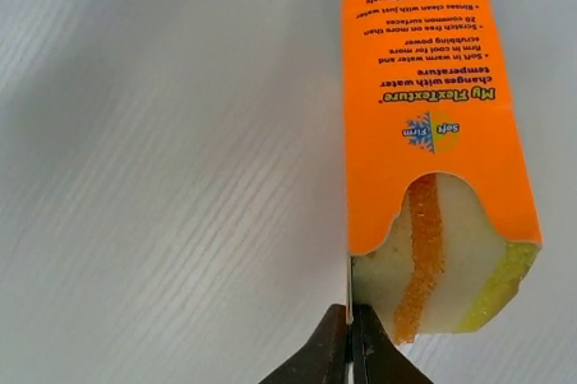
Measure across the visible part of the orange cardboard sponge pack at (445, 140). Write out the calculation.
Real size: about 4.5 cm
Edge pixels: (345, 140), (520, 141)
Size in pixels = sqrt((520 - 345)^2 + (141 - 140)^2) = 175 px
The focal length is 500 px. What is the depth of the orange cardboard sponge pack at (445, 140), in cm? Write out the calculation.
Depth = focal length * real size / size in pixels = 500 * 4.5 / 175 = 12.9 cm
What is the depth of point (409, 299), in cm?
13.7
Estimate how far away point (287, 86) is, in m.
0.22
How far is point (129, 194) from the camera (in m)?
0.22
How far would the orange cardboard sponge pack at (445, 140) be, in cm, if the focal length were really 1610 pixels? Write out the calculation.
Depth = focal length * real size / size in pixels = 1610 * 4.5 / 175 = 41.4 cm
